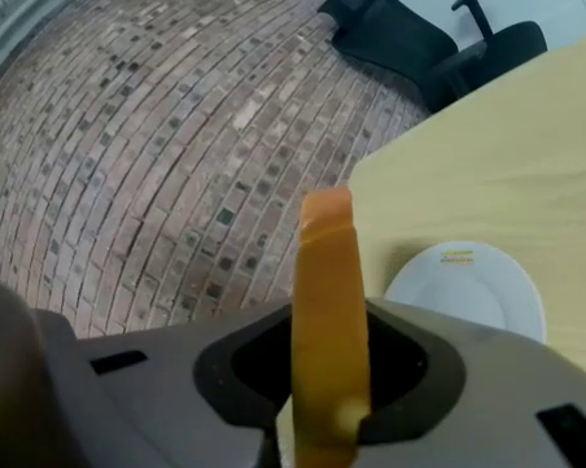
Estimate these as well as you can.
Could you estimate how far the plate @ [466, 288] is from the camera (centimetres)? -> 12.1 centimetres
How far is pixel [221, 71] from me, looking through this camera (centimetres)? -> 54.6 centimetres
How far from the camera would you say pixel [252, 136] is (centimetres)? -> 58.6 centimetres
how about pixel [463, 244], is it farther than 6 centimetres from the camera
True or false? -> true
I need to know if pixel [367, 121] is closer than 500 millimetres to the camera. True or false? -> false
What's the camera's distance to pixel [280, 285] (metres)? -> 0.623 metres
